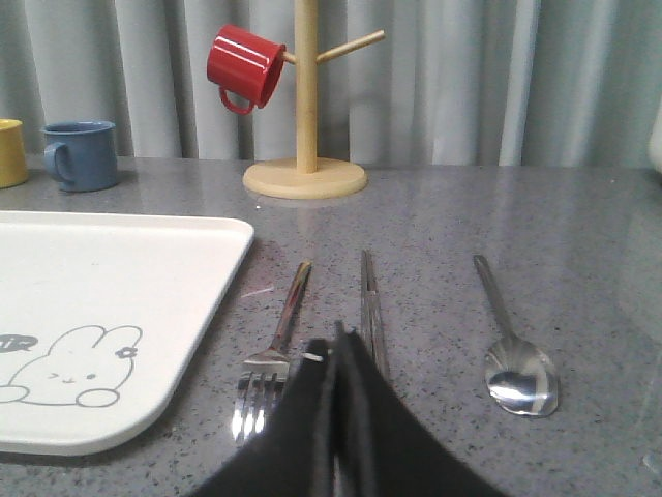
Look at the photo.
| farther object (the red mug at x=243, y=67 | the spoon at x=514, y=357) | red mug |
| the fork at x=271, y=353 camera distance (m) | 0.28 |
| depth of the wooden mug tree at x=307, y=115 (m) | 0.59 |
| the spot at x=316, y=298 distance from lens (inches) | 14 |
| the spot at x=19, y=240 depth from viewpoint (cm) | 43 |
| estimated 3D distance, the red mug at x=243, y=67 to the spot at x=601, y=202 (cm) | 41 |
